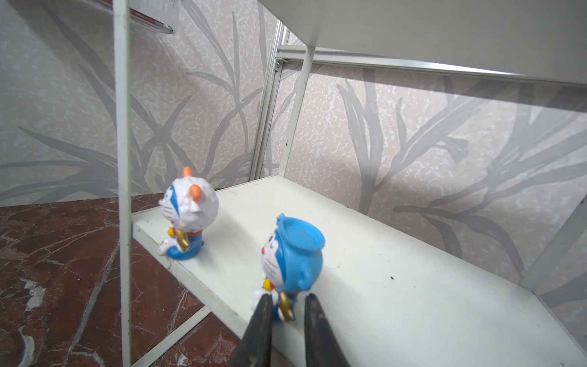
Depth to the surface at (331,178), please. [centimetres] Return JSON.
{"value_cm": 54.4}
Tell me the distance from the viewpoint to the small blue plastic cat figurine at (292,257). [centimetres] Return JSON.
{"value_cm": 8.7}
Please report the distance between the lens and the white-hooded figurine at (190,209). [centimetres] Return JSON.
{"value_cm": 10.6}
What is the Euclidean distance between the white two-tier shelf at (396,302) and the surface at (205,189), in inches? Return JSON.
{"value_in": 5.4}
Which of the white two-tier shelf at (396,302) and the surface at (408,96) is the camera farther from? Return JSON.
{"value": "surface at (408,96)"}
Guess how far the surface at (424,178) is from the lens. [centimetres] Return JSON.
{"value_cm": 39.9}
